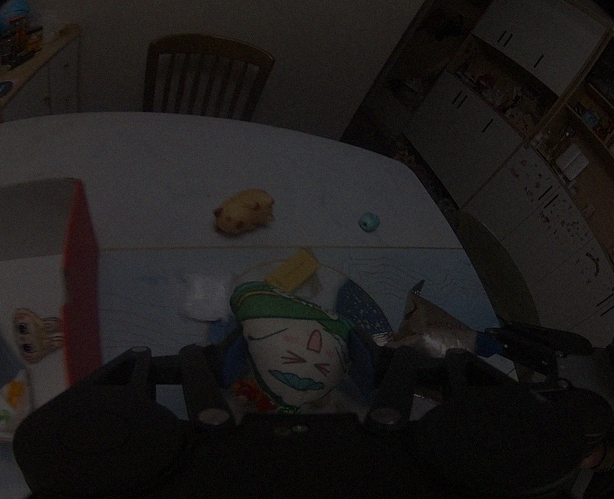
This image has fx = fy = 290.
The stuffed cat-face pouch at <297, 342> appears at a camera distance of 127 mm.
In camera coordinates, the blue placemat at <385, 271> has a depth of 434 mm.
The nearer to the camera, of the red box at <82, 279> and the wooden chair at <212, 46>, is the red box.
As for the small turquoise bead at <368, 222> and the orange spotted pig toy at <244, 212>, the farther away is the small turquoise bead.
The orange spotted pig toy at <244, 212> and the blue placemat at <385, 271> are 229 mm apart.
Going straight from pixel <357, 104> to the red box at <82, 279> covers 1388 mm.
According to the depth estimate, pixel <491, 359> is 421 mm from the camera.
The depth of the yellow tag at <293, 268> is 326 mm.
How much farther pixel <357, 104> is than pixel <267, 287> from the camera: 1137 mm.
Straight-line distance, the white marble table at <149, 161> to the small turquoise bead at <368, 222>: 350 mm.
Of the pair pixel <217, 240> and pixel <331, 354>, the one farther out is pixel <217, 240>.
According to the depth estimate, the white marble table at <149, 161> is 372 mm from the camera.
